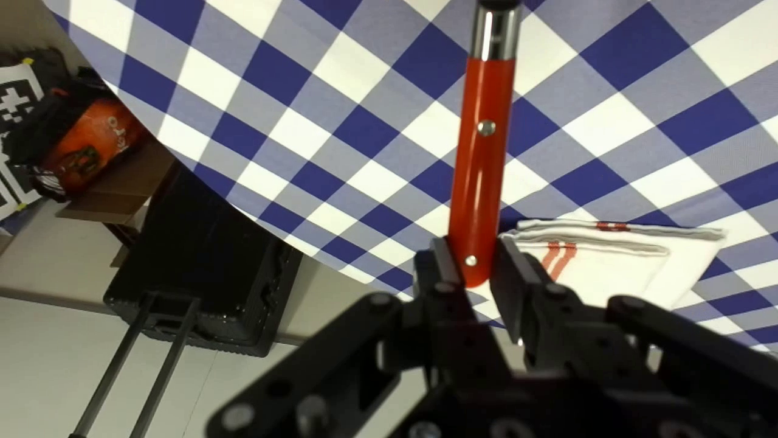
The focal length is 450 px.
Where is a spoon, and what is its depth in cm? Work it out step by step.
Pixel: (483, 171)
Opposite edges: (458, 140), (506, 145)
Size in the image = sqrt((506 - 458)**2 + (145 - 140)**2) = 48 px
Physical size ~ 1.6 cm
Depth = focal length * physical size / size in the image = 450 * 1.6 / 48 = 15.0 cm
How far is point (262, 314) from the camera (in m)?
1.187
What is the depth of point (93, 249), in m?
1.603
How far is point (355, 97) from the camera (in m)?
0.330
